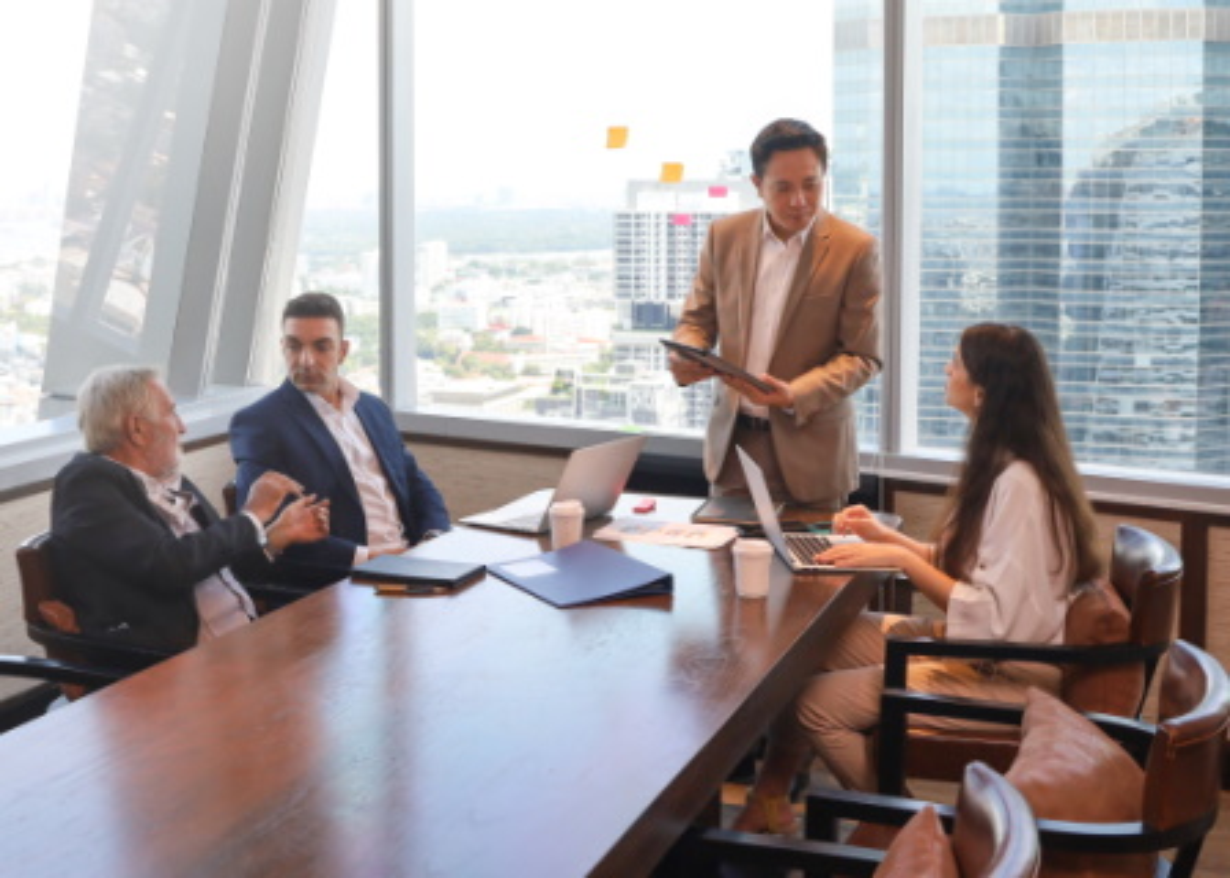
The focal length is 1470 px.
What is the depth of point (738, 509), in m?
3.924
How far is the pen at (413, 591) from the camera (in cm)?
314.6
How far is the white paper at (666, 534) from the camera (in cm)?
366.6
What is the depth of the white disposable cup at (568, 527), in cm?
350.4
